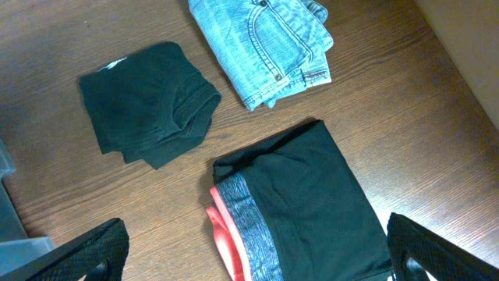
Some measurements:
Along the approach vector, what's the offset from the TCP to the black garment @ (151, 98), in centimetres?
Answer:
25.5 centimetres.
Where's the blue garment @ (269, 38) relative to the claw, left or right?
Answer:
Right.
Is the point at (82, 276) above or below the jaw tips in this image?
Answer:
Below.
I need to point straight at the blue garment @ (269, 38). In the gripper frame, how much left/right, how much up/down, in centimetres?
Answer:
2.9 centimetres to the right / 5.3 centimetres up.
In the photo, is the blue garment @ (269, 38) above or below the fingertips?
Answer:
Above.
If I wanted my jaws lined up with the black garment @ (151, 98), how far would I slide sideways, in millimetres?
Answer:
129 millimetres to the left.
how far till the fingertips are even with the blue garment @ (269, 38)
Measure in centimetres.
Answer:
30.5 centimetres.
